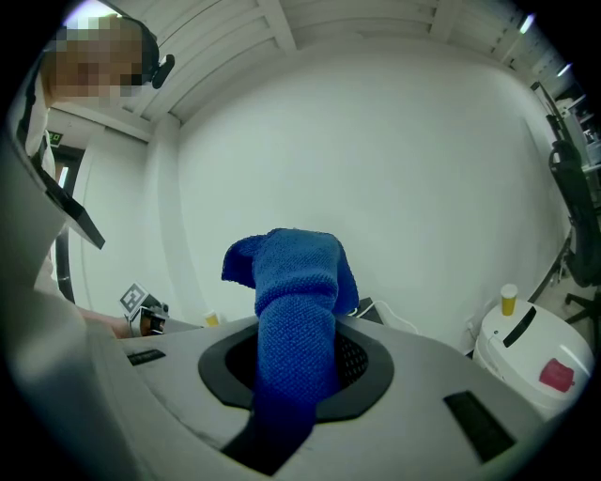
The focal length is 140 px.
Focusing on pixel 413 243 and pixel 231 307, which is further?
pixel 231 307

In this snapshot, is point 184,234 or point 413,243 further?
point 184,234

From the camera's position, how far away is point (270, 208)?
3.287 ft

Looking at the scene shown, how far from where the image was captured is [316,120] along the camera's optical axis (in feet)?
3.032

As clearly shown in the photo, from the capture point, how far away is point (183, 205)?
1227 mm

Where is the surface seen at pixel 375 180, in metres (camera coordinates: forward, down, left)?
(0.855, -0.405, -0.502)

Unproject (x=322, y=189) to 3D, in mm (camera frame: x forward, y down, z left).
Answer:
(926, -350, -149)

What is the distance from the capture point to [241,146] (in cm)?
106.2

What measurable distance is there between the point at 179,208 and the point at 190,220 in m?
0.232

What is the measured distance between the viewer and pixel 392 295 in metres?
0.836

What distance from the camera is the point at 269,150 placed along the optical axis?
1006 millimetres

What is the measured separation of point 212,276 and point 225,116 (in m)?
1.641

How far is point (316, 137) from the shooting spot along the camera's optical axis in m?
0.928

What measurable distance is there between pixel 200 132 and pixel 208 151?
1.334 ft

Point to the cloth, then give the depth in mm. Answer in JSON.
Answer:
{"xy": [296, 311], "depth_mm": 72}

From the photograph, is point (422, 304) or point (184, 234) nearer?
point (422, 304)

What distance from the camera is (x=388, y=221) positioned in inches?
33.27

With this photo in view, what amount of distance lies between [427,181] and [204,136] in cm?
213.0
